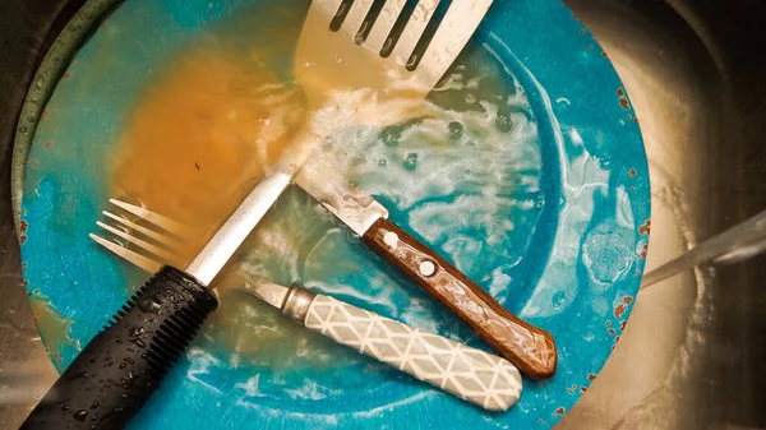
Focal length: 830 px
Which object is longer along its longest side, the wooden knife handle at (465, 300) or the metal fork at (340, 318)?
metal fork
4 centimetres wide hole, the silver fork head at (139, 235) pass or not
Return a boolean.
True
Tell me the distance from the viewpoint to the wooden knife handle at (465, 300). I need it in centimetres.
35.4
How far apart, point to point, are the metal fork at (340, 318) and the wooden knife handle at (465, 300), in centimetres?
5.4
